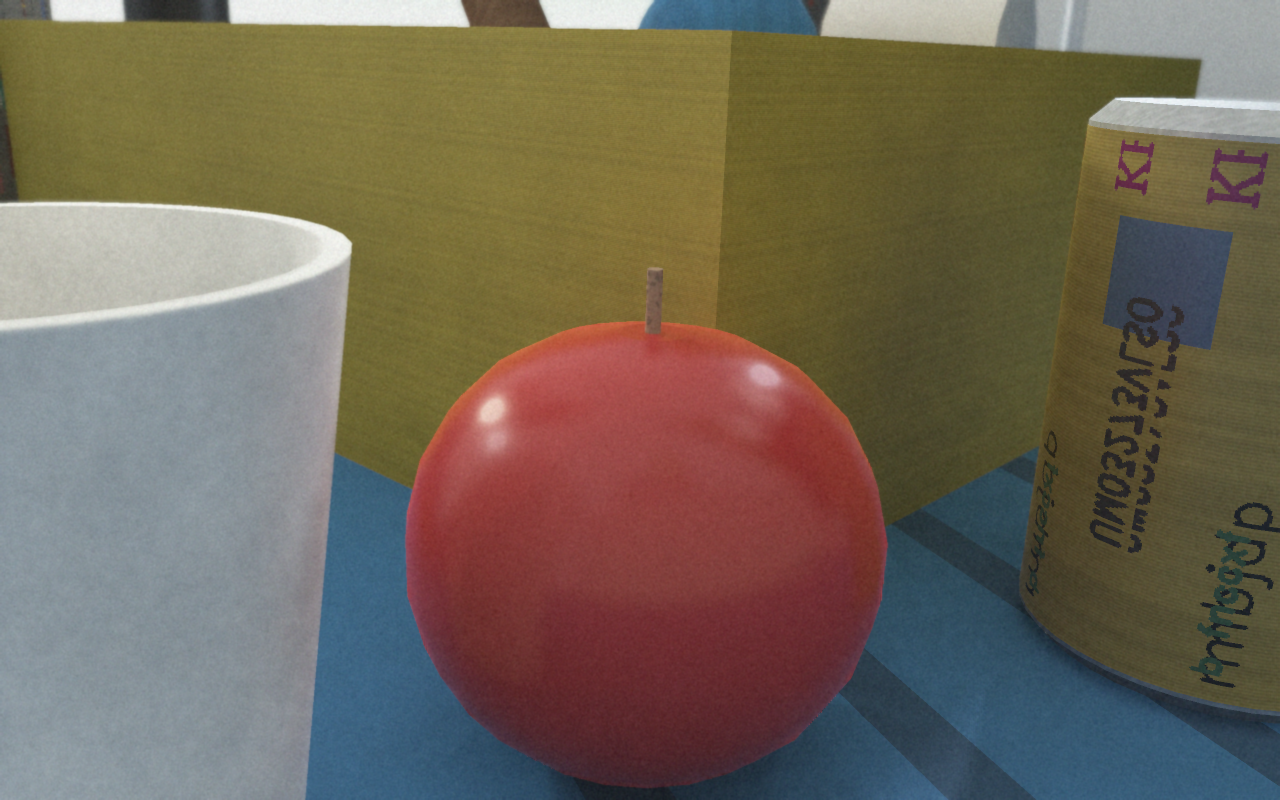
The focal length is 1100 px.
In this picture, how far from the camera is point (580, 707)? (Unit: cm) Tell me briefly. 15.2 cm, roughly.
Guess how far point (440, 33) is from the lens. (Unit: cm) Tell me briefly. About 25.4 cm from the camera.
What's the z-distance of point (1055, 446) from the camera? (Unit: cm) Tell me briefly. 22.3 cm.
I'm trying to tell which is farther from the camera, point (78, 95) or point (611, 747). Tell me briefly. Point (78, 95).
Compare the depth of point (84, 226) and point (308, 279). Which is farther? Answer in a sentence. The more distant is point (84, 226).
